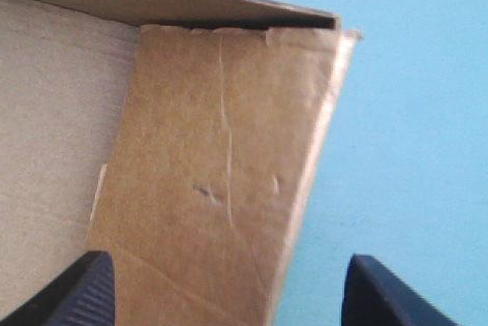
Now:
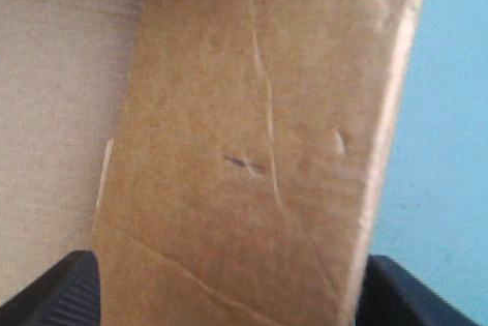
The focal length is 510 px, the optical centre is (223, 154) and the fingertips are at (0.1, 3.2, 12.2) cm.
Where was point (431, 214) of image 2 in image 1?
[362, 231]
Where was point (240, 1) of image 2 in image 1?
[213, 67]
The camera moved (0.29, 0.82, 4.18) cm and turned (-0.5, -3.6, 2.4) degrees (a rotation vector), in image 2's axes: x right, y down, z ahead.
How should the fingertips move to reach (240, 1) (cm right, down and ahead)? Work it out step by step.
Match in image 1: (213, 67)
Lens distortion: small
Corrected for the turn = (213, 67) rotated by (0.5, 3.6, -2.4) degrees = (241, 62)
Parallax in y = 62 - 1 = 61 px
Pixels from centre = 62 - 154 = -92 px
Depth = (focal length * move down - pixels from centre * move ahead) / parallax = (510 * 0.82 - (-92) * 4.18) / 61 = (418.2 - (-384.56)) / 61 = 802.76 / 61 = 13.2 cm
Right of the camera = (x - centre x) * depth / focal length = (240 - 223) * 13.2 / 510 = 0.4 cm
Down from the camera = (y - centre y) * depth / focal length = (1 - 154) * 13.2 / 510 = -4.0 cm
From the fingertips = (right, down, depth) - fingertips = (0.4, -4.0, 13.2) - (0.1, 3.2, 12.2) = (0.3, -7.2, 1.0) cm
Is that point where the fingertips would close? no
